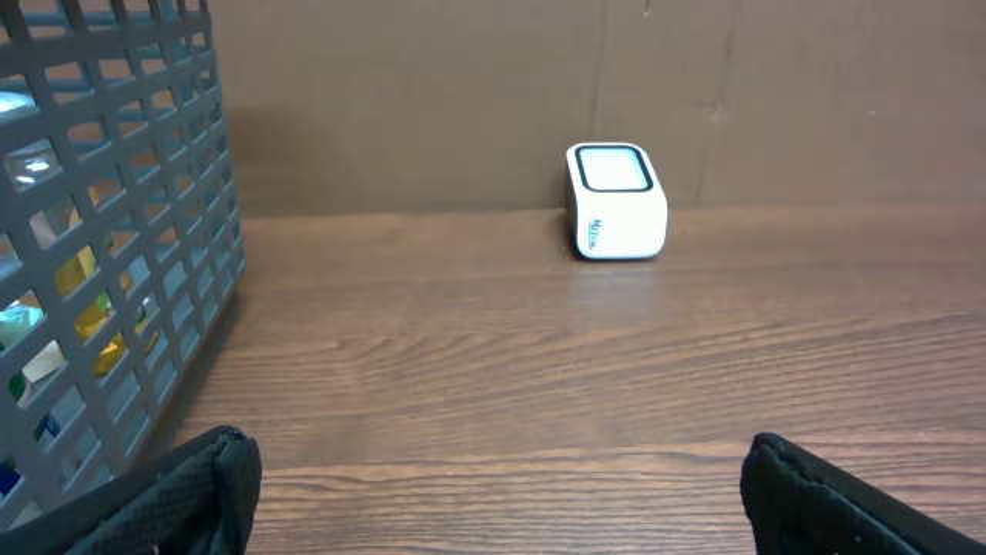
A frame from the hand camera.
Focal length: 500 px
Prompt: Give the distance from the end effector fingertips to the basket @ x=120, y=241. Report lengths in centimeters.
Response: 24.6

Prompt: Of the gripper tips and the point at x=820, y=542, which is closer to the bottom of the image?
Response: the point at x=820, y=542

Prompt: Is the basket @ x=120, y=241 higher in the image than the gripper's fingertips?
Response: yes

